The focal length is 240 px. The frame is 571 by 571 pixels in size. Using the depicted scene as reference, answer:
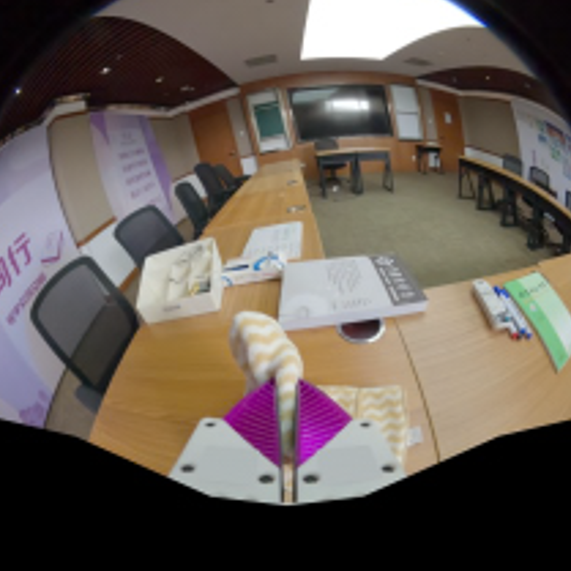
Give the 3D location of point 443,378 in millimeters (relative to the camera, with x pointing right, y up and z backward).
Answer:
(241, -140, -283)

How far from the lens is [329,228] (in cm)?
277.9

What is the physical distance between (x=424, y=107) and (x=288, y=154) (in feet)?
13.011

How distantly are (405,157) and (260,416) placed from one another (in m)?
6.553

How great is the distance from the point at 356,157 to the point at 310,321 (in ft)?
12.877

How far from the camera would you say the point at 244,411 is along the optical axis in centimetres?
10.1

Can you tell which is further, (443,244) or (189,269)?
(443,244)

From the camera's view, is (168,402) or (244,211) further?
(244,211)

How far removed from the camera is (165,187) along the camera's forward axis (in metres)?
3.865

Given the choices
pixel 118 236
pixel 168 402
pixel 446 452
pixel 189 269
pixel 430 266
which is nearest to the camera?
pixel 446 452

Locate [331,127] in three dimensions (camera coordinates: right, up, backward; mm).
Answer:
(1065, 3673, -4571)

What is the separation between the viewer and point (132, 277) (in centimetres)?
268.5

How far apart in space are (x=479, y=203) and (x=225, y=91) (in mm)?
5502

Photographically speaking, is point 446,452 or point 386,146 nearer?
point 446,452

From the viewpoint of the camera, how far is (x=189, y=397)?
0.350 m

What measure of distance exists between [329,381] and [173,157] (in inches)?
219.91

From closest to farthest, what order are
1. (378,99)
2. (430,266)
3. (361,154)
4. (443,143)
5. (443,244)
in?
1. (430,266)
2. (443,244)
3. (361,154)
4. (378,99)
5. (443,143)

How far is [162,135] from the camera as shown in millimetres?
3793

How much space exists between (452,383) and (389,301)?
0.193 m

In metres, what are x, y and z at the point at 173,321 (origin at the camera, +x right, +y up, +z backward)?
(-0.273, -0.086, -0.535)

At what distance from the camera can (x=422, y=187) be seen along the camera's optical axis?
12.411 feet

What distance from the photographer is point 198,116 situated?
14.457ft

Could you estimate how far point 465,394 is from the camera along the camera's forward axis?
24.6cm
